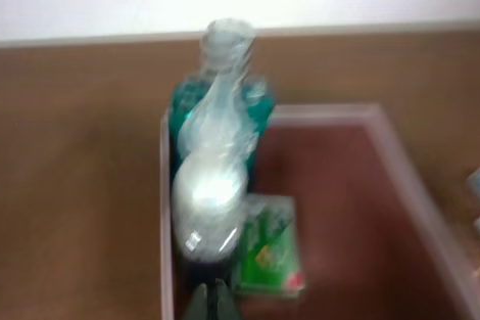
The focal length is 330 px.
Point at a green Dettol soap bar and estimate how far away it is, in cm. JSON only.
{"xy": [267, 275], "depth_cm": 26.8}
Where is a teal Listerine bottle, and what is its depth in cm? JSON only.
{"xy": [228, 39], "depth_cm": 19.6}
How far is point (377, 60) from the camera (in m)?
0.496
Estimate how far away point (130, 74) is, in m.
0.447
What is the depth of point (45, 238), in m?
0.306
